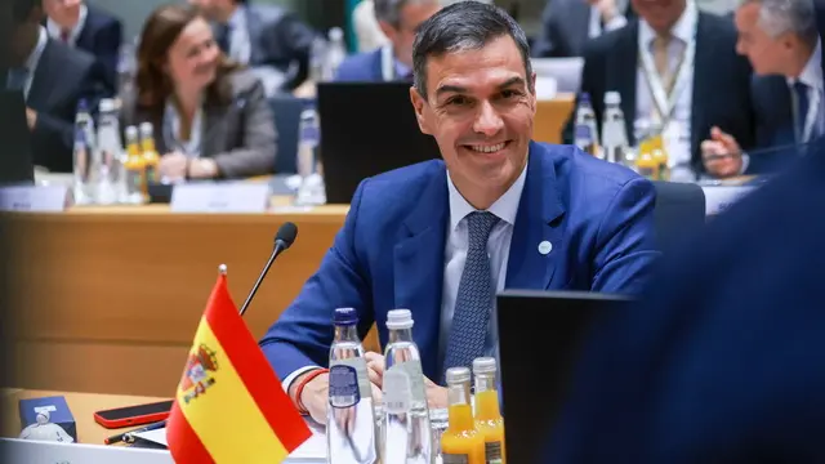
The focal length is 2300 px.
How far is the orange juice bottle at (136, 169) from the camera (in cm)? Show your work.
Opposite edges: (133, 125), (136, 204)
Physical size ≈ 28.0 cm
Apparent size = √((136 − 133)² + (204 − 125)²) = 79 px
Depth = focal length × physical size / apparent size = 2300 × 28.0 / 79 = 815.2 cm
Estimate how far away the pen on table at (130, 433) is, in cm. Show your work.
Opposite edges: (104, 443), (165, 423)
Physical size ≈ 10.8 cm
Apparent size = √((165 − 104)² + (443 − 423)²) = 64 px
Depth = focal length × physical size / apparent size = 2300 × 10.8 / 64 = 388.1 cm
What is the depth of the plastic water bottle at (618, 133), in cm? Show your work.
Opposite edges: (608, 91), (625, 165)
Physical size ≈ 25.3 cm
Apparent size = √((625 − 608)² + (165 − 91)²) = 76 px
Depth = focal length × physical size / apparent size = 2300 × 25.3 / 76 = 765.7 cm
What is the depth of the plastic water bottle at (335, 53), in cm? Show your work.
Opposite edges: (339, 27), (330, 80)
Physical size ≈ 31.4 cm
Apparent size = √((339 − 330)² + (80 − 27)²) = 54 px
Depth = focal length × physical size / apparent size = 2300 × 31.4 / 54 = 1337.4 cm
